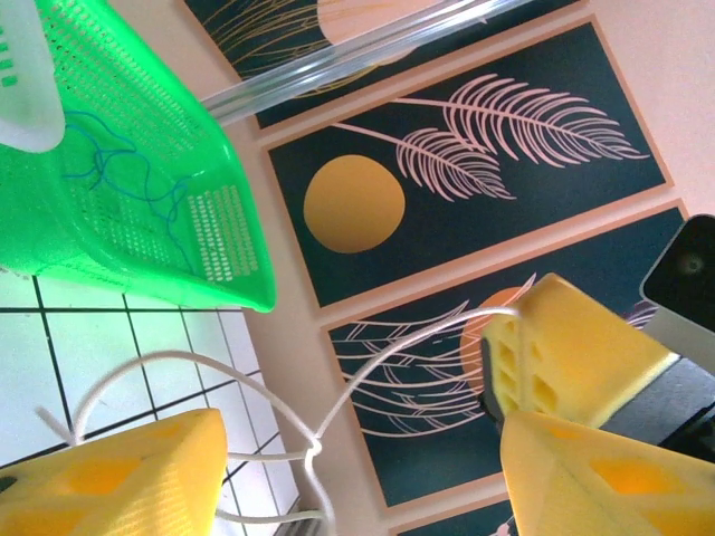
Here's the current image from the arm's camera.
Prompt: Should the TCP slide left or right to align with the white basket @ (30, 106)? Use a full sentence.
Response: To line up with the white basket @ (30, 106), the gripper must shift left.

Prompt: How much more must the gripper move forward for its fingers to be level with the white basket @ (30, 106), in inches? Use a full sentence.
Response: Ignoring sideways offset, the white basket @ (30, 106) is ahead of the fingertips along the gripper's pointing direction by 7.6 in.

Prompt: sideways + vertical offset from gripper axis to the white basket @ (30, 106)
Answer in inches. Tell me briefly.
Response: Shift 7.3 in left and 1.8 in up.

